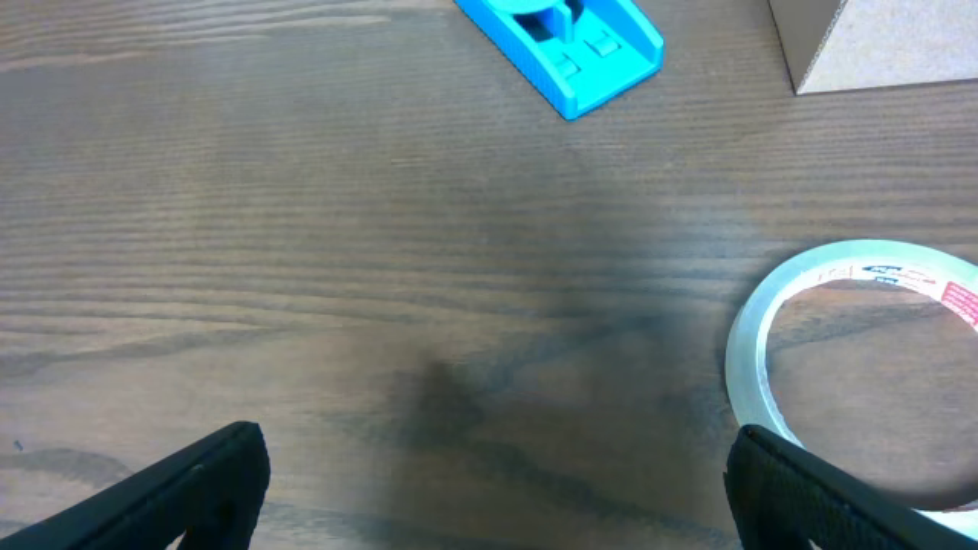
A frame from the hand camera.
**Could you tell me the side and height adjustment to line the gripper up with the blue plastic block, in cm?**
4.2 right / 6.7 up

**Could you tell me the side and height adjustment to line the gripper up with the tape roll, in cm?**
13.9 right / 0.3 up

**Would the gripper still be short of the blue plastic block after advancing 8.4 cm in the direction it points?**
Yes.

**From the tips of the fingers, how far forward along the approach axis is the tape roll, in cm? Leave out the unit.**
7.7

